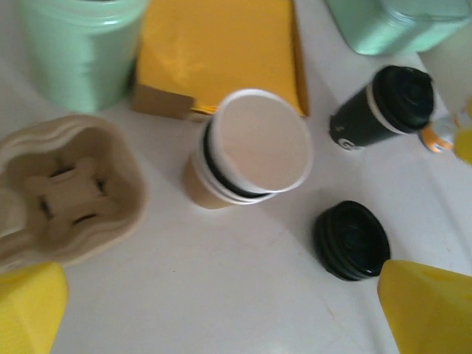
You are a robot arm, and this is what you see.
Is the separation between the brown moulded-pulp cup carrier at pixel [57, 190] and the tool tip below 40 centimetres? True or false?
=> true
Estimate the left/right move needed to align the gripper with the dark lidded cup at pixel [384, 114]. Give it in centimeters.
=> right by 18.9
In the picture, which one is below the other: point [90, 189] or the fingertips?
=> the fingertips
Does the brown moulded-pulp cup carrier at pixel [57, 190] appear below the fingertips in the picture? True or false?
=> false
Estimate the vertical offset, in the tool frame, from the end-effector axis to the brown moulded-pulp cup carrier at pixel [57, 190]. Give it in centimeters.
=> down by 6.4
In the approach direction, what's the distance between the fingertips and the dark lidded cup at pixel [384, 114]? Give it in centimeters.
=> 27.9
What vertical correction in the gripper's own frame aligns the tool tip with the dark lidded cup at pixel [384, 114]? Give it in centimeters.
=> down by 3.4
